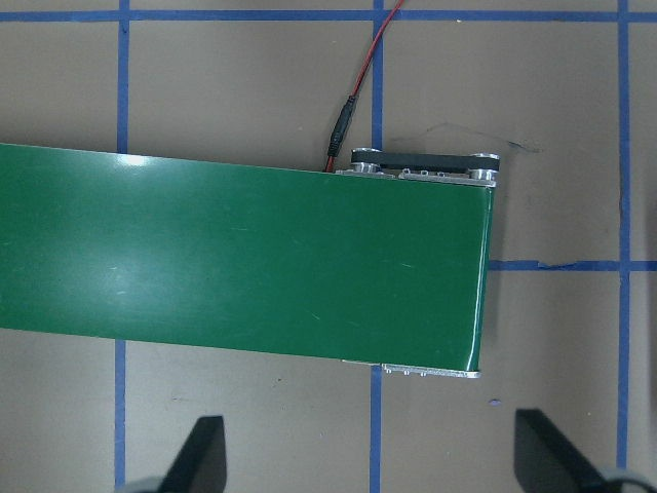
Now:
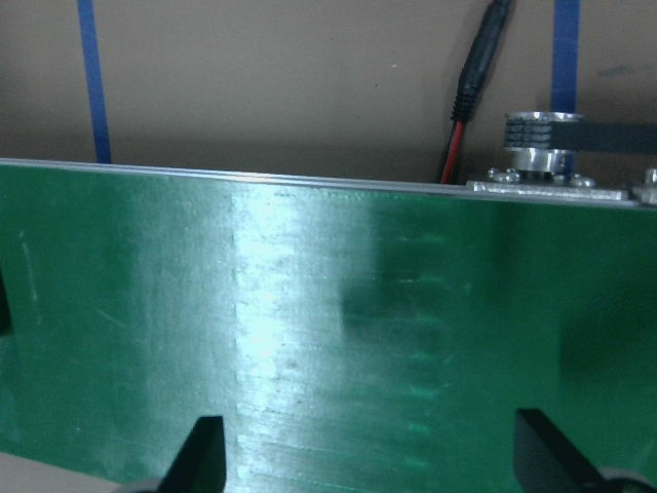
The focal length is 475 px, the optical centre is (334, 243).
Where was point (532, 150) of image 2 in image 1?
[362, 163]
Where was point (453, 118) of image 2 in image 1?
[328, 154]
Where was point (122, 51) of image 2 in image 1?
[144, 105]
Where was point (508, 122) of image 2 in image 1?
[353, 152]
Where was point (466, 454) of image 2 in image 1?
[336, 296]
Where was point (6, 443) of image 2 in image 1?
[54, 326]
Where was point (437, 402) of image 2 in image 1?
[323, 271]
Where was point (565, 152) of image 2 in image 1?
[375, 165]
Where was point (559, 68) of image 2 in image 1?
[374, 135]
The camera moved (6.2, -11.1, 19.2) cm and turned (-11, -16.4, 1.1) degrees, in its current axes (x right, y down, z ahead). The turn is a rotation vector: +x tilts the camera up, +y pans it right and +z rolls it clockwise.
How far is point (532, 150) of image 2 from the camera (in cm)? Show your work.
Same point in image 1: (362, 163)
Lens distortion: small
Corrected for the turn = (362, 163) rotated by (11, 16.4, -1.1) degrees = (508, 54)
Disparity in y = 54 - 150 = -96 px
Pixels from centre = 54 - 243 = -189 px
Depth = (focal length × move down - pixels from centre × move ahead) / disparity = (475 × (-11.1) - (-189) × 19.2) / (-96) = (-5272.5 - (-3628.8)) / (-96) = -1643.7 / (-96) = 17.1 cm
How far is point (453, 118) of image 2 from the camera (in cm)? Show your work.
Same point in image 1: (328, 154)
Lens distortion: small
Corrected for the turn = (328, 154) rotated by (11, 16.4, -1.1) degrees = (469, 47)
Disparity in y = 47 - 118 = -71 px
Pixels from centre = 47 - 243 = -196 px
Depth = (focal length × move down - pixels from centre × move ahead) / disparity = (475 × (-11.1) - (-196) × 19.2) / (-71) = (-5272.5 - (-3763.2)) / (-71) = -1509.3 / (-71) = 21.3 cm
